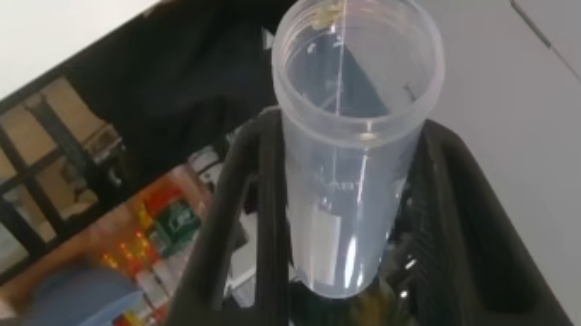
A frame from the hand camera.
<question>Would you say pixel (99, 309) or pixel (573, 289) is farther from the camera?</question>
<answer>pixel (99, 309)</answer>
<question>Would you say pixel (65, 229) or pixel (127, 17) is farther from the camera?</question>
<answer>pixel (65, 229)</answer>
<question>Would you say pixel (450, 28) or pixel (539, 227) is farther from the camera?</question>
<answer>pixel (539, 227)</answer>
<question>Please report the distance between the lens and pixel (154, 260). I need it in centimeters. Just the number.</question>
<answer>101.1</answer>
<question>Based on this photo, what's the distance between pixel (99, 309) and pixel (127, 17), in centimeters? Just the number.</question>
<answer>63.8</answer>
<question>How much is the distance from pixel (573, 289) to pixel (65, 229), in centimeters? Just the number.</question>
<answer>71.0</answer>
